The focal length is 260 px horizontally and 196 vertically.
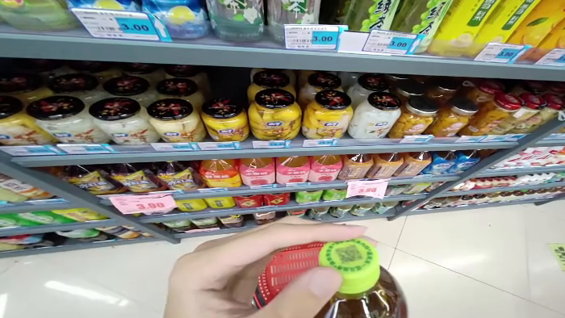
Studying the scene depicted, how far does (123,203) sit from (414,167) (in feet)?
2.848

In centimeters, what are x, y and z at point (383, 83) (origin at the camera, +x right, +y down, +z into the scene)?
(22.1, -21.8, 52.1)

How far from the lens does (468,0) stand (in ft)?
0.902

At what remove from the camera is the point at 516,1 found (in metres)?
0.272

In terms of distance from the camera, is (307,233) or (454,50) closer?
(307,233)

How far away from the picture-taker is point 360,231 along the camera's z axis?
13.1 centimetres

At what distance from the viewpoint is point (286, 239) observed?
0.429 ft

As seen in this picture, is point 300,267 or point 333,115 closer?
point 333,115

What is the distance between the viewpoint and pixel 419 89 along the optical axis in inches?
23.45

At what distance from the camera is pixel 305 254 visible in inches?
50.07

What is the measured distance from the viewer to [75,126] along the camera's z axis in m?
0.519

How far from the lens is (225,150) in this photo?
1.895 feet

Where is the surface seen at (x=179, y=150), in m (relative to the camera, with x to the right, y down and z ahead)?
(-0.200, -0.023, 0.570)

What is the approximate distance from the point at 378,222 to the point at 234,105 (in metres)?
1.333

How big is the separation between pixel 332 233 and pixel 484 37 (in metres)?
0.436

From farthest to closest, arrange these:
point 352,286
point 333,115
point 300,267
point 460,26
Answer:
point 300,267 > point 333,115 > point 460,26 > point 352,286

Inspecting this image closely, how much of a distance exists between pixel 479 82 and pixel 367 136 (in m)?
0.326

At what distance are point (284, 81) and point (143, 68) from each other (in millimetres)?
289

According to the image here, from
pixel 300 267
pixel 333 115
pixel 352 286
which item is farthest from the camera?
pixel 300 267

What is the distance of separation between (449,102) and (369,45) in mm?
342

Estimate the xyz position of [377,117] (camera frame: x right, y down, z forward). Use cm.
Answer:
(20.0, -11.4, 50.5)

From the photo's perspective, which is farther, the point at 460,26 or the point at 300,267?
the point at 300,267

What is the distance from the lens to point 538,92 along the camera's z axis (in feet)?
1.727
